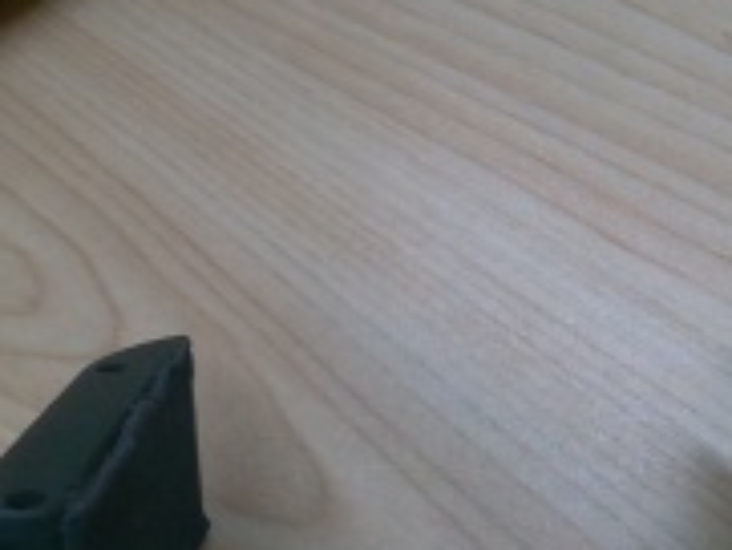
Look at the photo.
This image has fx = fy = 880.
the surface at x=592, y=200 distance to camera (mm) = 133
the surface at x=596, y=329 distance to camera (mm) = 121
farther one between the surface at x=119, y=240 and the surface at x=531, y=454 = surface at x=119, y=240
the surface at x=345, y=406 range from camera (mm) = 116
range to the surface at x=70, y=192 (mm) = 137
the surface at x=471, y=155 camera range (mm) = 138
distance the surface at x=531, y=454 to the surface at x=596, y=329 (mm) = 21
